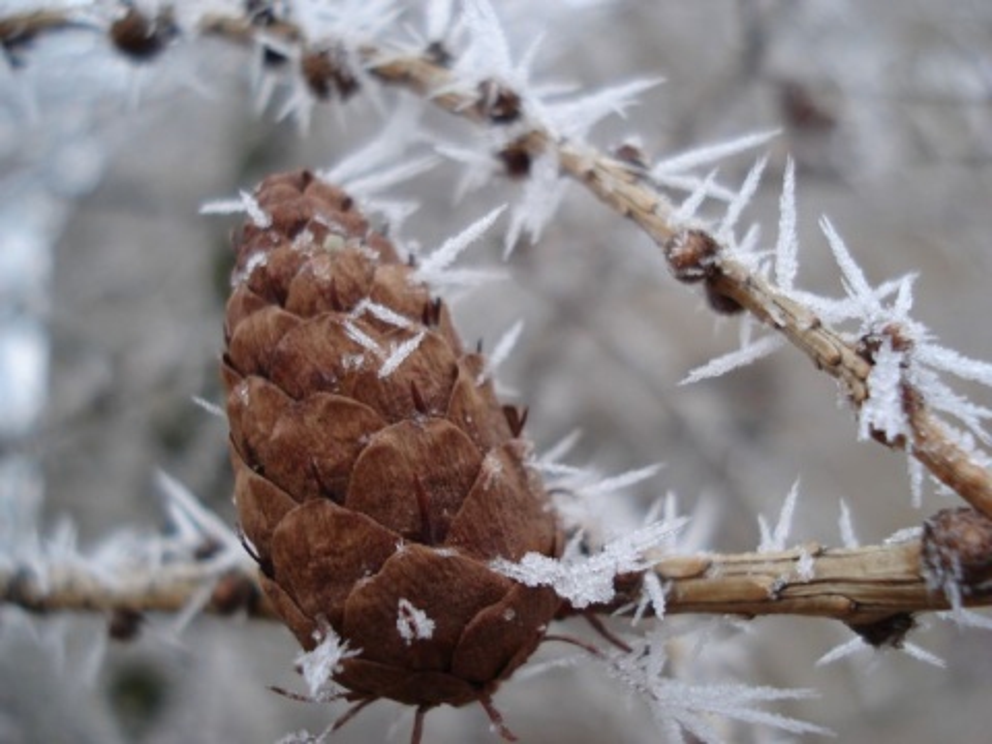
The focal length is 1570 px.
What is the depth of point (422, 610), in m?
0.095
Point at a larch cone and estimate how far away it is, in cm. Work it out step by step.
Pixel: (377, 457)
Edge pixels: (273, 176), (463, 701)
Apparent span = sqrt((463 - 273)^2 + (701 - 176)^2) = 558 px
Real span ≈ 3.5 cm
Depth = focal length * real span / apparent span = 1570 * 3.5 / 558 = 9.8 cm
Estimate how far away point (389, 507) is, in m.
0.096
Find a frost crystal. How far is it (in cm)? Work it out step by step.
Pixel: (590, 569)
Edge pixels: (497, 571), (683, 523)
Apparent span = sqrt((683 - 497)^2 + (571 - 523)^2) = 192 px
Real span ≈ 1.2 cm
Depth = focal length * real span / apparent span = 1570 * 1.2 / 192 = 9.8 cm
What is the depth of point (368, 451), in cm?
9.7
